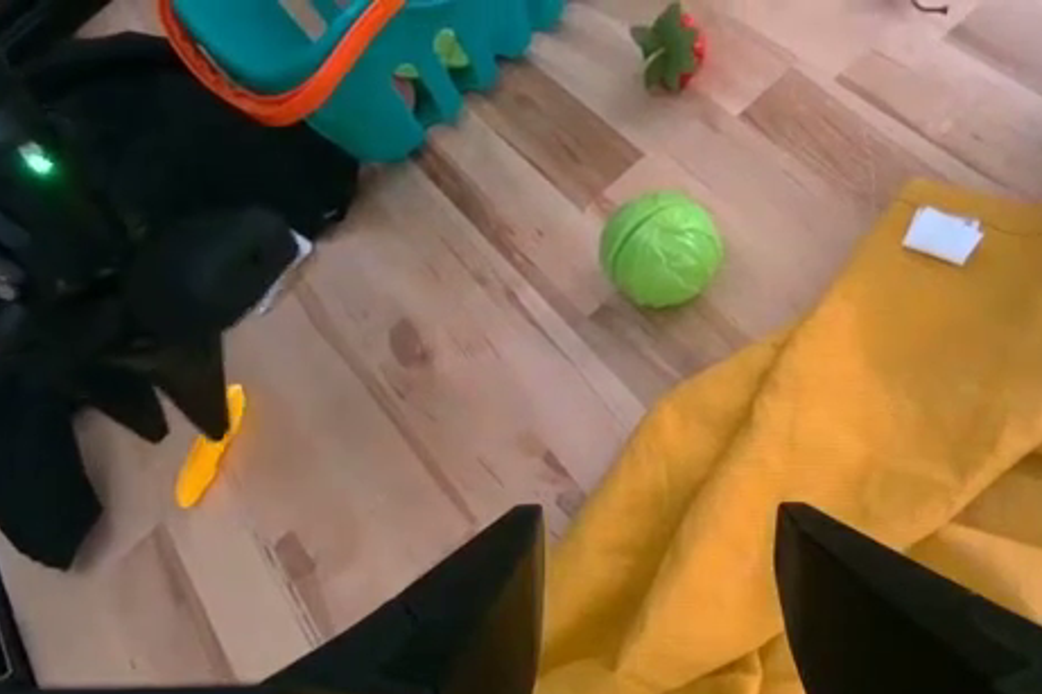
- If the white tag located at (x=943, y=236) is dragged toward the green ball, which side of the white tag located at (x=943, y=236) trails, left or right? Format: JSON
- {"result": "right"}
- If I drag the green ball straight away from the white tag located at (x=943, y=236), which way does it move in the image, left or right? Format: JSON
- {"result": "left"}
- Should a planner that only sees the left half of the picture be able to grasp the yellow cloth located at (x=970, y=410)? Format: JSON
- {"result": "no"}
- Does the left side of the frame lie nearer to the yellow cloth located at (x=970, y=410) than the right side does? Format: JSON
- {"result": "no"}
